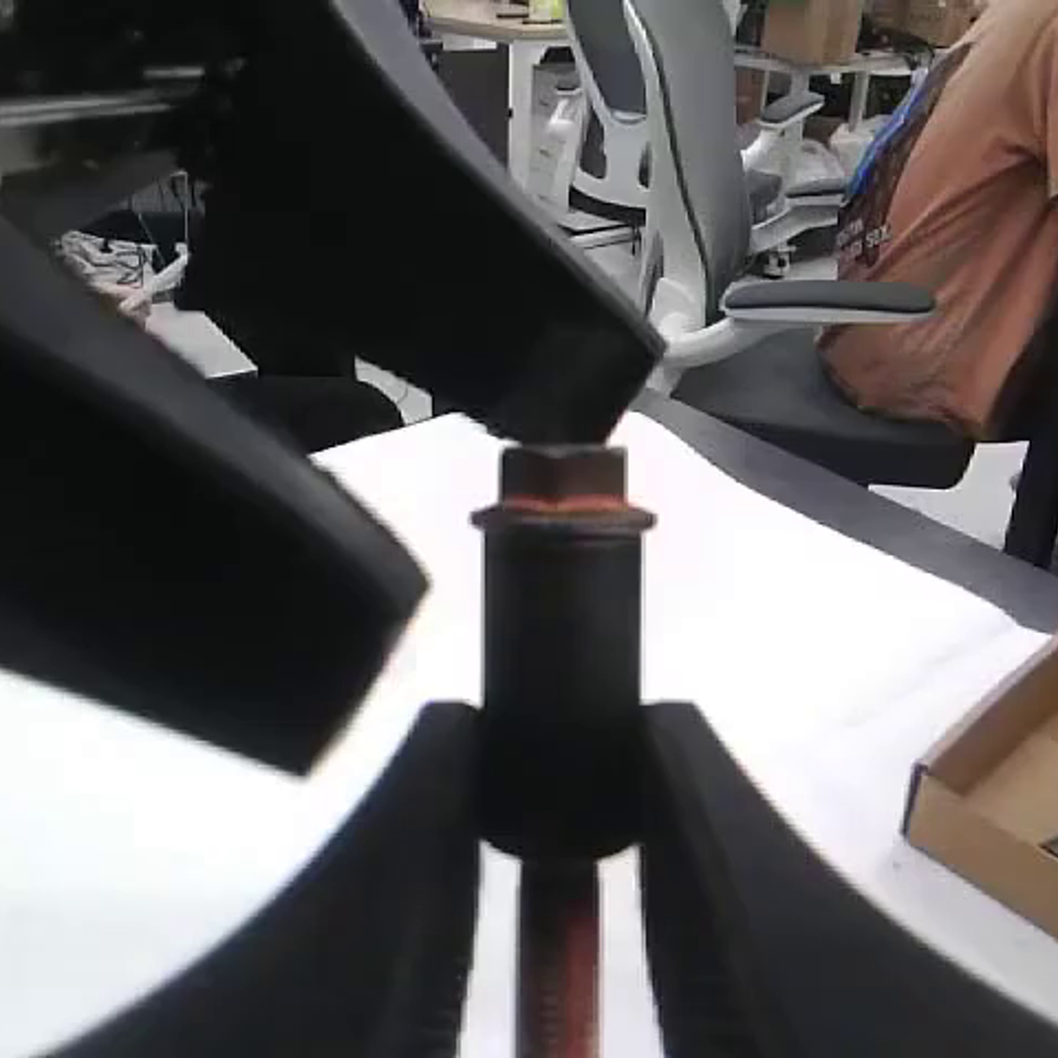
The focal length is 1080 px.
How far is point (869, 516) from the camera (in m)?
0.702
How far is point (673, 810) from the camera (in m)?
0.095
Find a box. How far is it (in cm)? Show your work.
Location: (805, 31)
Edges: (763, 33), (858, 33)
Size in the image = 858 - 763 = 95 px
Actual size ≈ 28.0 cm
Distance from the camera = focal length * actual size / size in the image = 1080 * 28.0 / 95 = 318.3 cm
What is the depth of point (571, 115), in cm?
275.2
